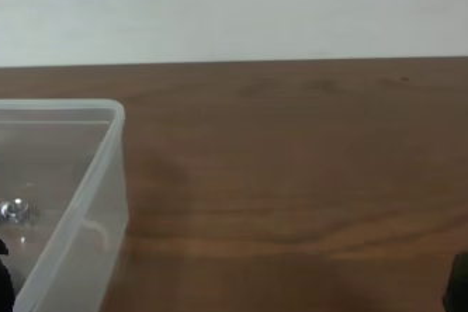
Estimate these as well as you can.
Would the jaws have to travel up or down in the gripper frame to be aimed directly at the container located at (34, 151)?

Move down.

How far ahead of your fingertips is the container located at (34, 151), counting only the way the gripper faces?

22.0 centimetres from the fingertips.

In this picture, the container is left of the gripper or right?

Left!

